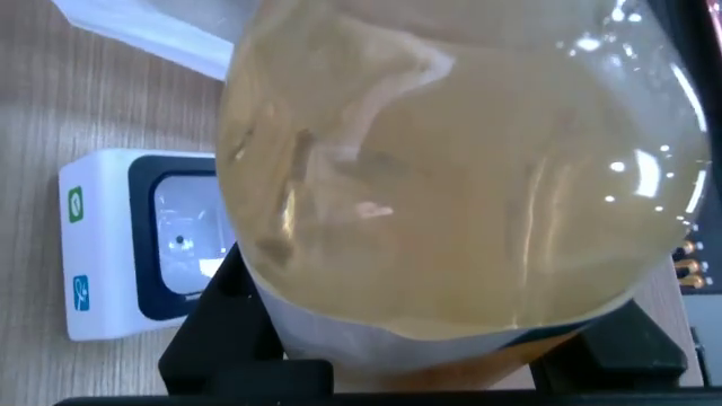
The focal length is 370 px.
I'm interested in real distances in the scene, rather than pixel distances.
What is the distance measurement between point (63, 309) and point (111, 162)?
96 mm

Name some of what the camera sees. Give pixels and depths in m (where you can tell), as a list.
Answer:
- bottle (452, 169)
- scanner (142, 244): 0.201 m

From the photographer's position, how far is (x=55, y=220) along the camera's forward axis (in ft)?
0.729

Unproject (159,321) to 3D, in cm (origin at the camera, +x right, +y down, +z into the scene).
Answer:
(-10.8, 6.5, 19.7)

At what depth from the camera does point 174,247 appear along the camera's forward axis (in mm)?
215

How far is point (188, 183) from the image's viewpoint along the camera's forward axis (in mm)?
228

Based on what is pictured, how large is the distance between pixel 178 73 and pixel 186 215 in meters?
0.141

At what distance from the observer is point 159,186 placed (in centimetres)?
21.5

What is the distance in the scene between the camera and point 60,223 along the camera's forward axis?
224mm

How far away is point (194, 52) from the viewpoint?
0.794ft

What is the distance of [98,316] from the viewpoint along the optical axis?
188 millimetres

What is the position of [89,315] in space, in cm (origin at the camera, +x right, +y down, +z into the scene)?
(-14.3, 6.0, 19.3)

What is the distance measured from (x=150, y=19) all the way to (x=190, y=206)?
11.9cm

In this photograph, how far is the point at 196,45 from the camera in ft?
0.800
